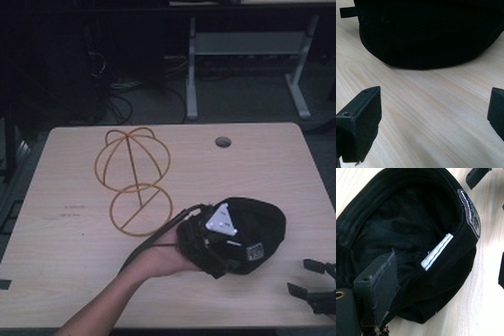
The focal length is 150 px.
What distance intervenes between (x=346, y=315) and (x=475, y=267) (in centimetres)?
18.4

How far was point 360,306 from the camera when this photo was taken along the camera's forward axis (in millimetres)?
69

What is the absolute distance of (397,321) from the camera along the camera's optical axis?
18.9 cm

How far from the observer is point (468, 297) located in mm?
191

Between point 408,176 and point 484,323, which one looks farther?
point 408,176

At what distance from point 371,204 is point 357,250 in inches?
2.84

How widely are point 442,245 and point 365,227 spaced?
168 mm

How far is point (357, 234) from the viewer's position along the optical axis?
23.8 centimetres

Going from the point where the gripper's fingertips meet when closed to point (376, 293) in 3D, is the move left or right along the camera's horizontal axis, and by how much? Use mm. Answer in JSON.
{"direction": "left", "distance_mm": 42}

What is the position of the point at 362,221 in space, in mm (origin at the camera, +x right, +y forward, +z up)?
(-87, 239, 46)

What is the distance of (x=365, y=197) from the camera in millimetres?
233

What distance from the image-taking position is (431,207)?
22.4 cm

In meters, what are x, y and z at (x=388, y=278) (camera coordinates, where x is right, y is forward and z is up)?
(-0.017, 0.086, -0.015)

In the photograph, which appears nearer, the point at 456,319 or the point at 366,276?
the point at 366,276

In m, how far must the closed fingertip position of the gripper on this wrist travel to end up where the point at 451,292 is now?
0.07

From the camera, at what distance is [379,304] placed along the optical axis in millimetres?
76

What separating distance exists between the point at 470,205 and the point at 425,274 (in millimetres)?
63

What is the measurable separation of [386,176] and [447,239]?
0.16 meters

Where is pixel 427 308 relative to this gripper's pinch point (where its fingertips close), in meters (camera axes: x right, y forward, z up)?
(-0.013, 0.046, -0.053)

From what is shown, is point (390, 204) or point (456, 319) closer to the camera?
point (456, 319)

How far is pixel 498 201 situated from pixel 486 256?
11.2cm

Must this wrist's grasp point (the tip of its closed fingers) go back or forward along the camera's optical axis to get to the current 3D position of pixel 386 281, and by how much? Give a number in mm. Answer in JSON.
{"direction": "back", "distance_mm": 26}

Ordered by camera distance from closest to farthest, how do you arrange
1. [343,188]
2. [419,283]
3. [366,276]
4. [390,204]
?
[366,276] → [419,283] → [390,204] → [343,188]

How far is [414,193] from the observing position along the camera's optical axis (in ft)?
0.76

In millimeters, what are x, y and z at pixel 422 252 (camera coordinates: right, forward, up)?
(4, 221, -1)

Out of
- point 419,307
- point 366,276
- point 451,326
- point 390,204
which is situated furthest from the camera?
point 390,204

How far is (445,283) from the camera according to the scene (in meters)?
0.15
